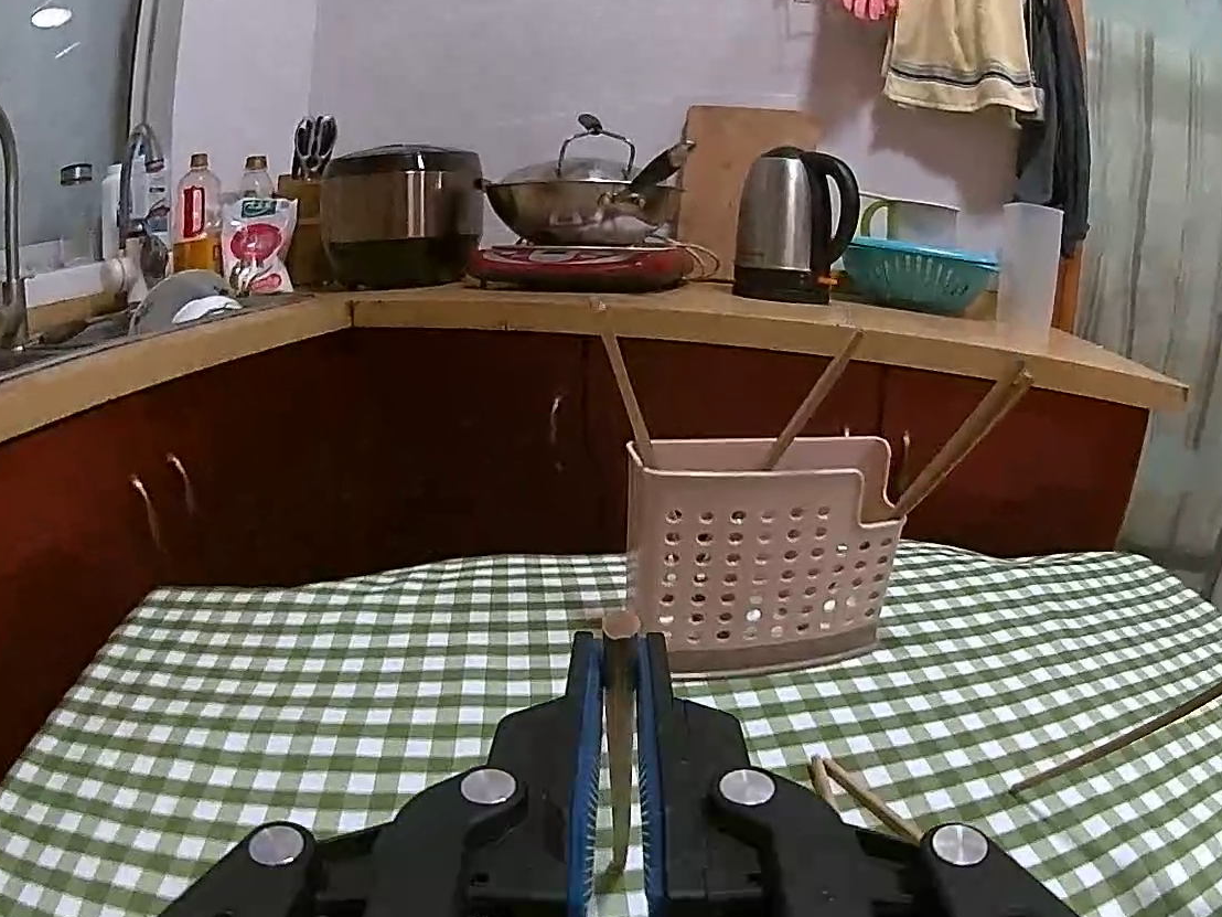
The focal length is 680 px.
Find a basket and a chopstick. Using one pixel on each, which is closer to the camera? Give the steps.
Basket: at (751, 568), depth ≈ 41.0 cm
Chopstick: at (1015, 384), depth ≈ 36.1 cm
Comparison: 36.1 < 41.0
Closer to the camera: chopstick
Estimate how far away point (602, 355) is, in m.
0.823
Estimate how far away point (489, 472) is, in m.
0.921
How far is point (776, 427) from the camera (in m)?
0.796
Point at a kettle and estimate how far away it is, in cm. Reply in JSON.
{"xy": [794, 231], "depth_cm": 90.0}
